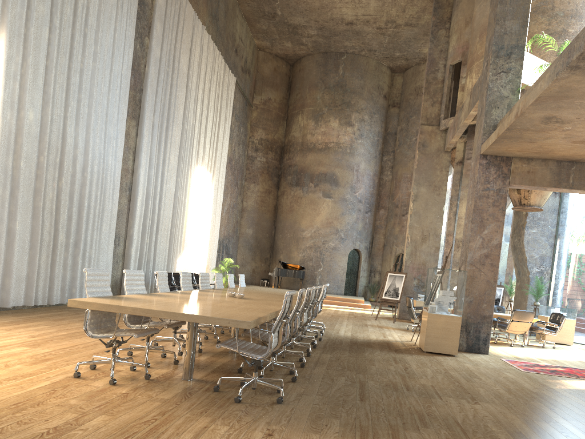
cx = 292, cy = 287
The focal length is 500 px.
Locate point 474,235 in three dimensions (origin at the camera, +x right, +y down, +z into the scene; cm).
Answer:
(354, -102, 978)

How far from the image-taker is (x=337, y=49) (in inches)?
908

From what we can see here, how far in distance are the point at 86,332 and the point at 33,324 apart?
135 inches

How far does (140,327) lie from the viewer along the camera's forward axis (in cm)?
548

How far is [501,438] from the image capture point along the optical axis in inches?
166

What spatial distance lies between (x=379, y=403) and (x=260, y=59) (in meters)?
22.8

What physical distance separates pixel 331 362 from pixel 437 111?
12.6 metres

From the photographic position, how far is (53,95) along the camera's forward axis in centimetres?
904

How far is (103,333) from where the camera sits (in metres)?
4.73

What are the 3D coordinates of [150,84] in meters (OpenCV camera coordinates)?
(-3.61, -5.16, 12.75)

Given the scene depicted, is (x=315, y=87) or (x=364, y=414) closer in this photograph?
(x=364, y=414)

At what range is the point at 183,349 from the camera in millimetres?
6752

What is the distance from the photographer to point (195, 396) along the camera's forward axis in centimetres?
446

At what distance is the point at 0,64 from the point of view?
25.2 ft

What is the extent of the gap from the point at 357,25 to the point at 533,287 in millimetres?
12814

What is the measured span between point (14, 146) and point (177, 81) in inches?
287

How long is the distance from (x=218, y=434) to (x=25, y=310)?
685 cm

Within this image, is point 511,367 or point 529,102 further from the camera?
point 511,367

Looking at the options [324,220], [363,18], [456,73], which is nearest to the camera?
[456,73]

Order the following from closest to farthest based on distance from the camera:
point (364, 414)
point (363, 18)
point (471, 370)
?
1. point (364, 414)
2. point (471, 370)
3. point (363, 18)

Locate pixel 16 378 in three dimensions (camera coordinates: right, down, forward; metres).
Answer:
(-2.44, 0.80, 4.44)

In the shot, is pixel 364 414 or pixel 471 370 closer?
pixel 364 414

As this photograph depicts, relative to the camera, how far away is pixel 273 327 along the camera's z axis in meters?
4.46
